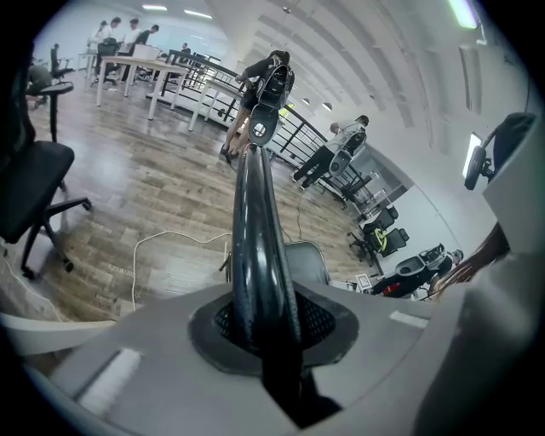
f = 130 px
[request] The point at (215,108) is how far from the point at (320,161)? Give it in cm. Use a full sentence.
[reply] A straight line from the point at (320,161) to the point at (215,108) would be 216cm long.
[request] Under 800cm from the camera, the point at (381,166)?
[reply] Yes
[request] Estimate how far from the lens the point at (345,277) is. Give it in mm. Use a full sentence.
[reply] In this image, the depth of the point at (345,277) is roughly 1556mm.
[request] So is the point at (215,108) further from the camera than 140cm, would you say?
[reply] Yes
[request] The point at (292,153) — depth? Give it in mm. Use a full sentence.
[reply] The camera is separated from the point at (292,153) by 2785mm.
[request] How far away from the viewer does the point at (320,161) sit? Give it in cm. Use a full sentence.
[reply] The range from the camera to the point at (320,161) is 210cm.
